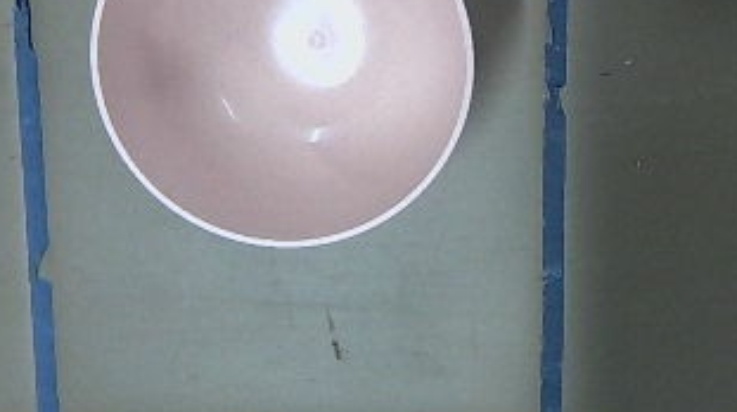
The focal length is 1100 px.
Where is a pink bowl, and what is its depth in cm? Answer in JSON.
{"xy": [283, 67], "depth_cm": 49.0}
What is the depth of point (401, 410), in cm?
52.3
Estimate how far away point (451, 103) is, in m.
0.445
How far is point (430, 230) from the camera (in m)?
0.509
